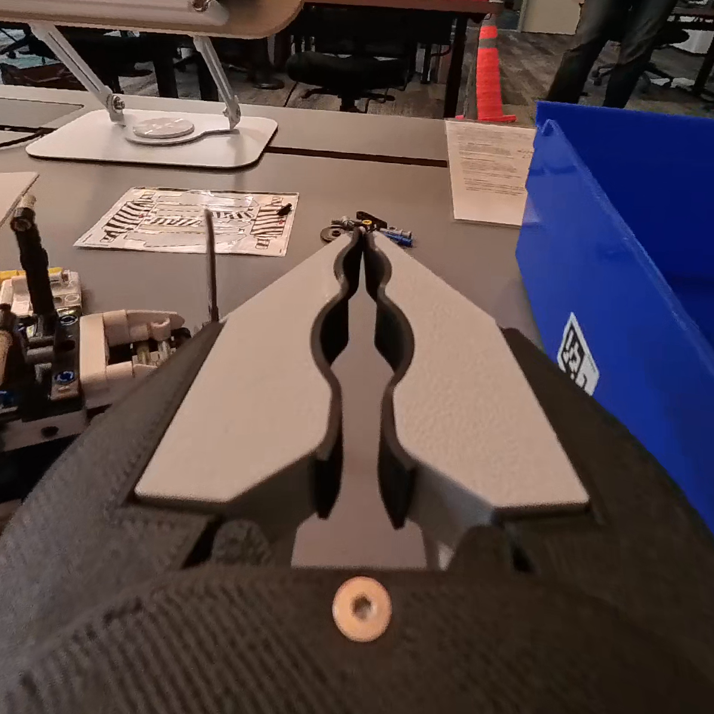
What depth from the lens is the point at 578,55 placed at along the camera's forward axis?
2.216m

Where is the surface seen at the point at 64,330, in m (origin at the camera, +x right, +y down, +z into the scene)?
(-0.107, -0.012, 0.180)

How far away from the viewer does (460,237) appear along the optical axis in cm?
36.2

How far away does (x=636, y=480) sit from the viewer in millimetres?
70

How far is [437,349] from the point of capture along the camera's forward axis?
0.295 feet

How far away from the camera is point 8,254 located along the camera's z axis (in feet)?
1.042

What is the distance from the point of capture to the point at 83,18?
1.123ft

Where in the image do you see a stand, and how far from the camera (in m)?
(151,142), 0.463 m

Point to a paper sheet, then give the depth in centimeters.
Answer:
[490,168], 46.3 centimeters

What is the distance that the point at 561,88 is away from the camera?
7.721 ft

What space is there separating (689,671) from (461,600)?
2.2 cm

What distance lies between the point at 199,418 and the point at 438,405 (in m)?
0.038

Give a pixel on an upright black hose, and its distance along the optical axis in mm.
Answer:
(31,261), 176 mm

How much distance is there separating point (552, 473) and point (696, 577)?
18 millimetres

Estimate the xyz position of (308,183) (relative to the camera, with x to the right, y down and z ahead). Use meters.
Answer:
(-0.044, -0.164, 0.423)

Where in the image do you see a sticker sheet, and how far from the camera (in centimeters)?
(189,221), 36.0 centimeters

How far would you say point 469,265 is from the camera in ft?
1.087
